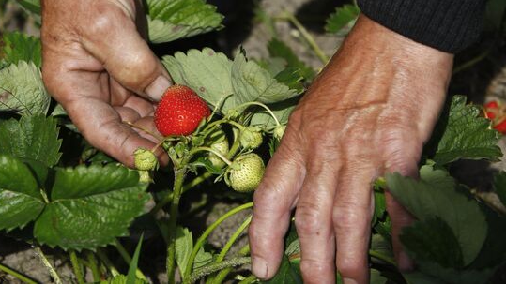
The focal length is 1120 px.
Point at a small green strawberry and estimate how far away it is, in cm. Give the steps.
Position in the image: (246, 172)
Edge pixels: (233, 188), (258, 156)
Apparent span = sqrt((258 - 233)^2 + (188 - 156)^2) = 41 px
Actual span ≈ 2.5 cm
Distance = focal length * actual span / apparent span = 1120 * 2.5 / 41 = 68.3 cm
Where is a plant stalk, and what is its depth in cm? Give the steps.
Position in the image: (207, 235)
Edge pixels: (183, 276), (248, 202)
Apparent span = sqrt((248 - 183)^2 + (276 - 202)^2) = 98 px
Actual span ≈ 6.3 cm
Distance = focal length * actual span / apparent span = 1120 * 6.3 / 98 = 72.0 cm
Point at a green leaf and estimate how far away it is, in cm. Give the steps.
Position in the image: (90, 206)
Edge pixels: (35, 235), (145, 185)
Apparent span = sqrt((145 - 35)^2 + (235 - 185)^2) = 121 px
Actual span ≈ 7.0 cm
Distance = focal length * actual span / apparent span = 1120 * 7.0 / 121 = 64.8 cm
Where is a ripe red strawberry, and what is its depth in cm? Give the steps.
Position in the image: (179, 112)
Edge pixels: (156, 127), (200, 97)
Apparent span = sqrt((200 - 156)^2 + (127 - 97)^2) = 53 px
Actual span ≈ 3.3 cm
Distance = focal length * actual span / apparent span = 1120 * 3.3 / 53 = 69.7 cm
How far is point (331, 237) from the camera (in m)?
0.655
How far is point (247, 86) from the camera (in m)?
0.703
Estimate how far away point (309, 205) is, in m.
0.654
